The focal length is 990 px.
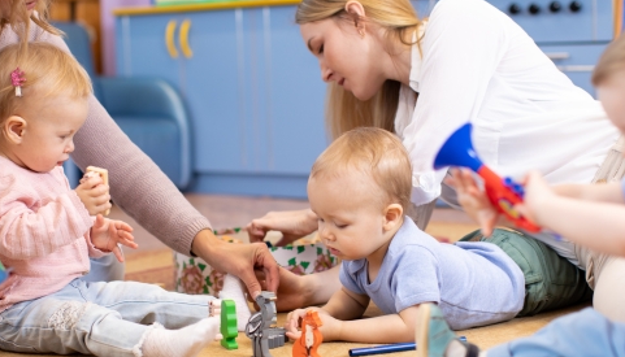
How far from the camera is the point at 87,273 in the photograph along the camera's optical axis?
5.50ft

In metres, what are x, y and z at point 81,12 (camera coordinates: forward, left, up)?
(4.22, 0.99, 0.71)

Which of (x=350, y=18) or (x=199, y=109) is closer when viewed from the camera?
(x=350, y=18)

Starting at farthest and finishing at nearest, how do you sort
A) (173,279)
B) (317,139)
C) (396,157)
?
(317,139)
(173,279)
(396,157)

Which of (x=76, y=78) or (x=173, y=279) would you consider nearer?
(x=76, y=78)

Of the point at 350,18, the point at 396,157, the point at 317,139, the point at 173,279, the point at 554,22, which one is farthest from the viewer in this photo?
the point at 317,139

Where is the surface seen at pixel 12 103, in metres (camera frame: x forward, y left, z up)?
(1.42, 0.43, 0.11)

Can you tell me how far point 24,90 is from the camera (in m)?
1.42

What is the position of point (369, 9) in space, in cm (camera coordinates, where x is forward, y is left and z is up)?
(172, -10, 29)

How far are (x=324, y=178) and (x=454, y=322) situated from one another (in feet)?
1.03

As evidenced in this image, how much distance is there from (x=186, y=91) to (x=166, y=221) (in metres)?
2.27

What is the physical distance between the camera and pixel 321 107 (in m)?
3.56

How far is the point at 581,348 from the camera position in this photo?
3.51 ft

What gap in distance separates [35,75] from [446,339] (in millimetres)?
710

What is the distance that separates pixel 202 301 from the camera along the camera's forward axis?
5.06 feet

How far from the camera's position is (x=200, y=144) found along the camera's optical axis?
12.9ft

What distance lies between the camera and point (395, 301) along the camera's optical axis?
1.47m

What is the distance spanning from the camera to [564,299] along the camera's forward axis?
1.70 metres

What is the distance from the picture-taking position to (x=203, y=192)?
398 cm

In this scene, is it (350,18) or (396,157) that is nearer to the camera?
(396,157)

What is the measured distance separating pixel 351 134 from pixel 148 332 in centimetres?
42

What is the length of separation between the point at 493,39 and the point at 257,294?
0.62 m

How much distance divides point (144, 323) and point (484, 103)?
27.2 inches
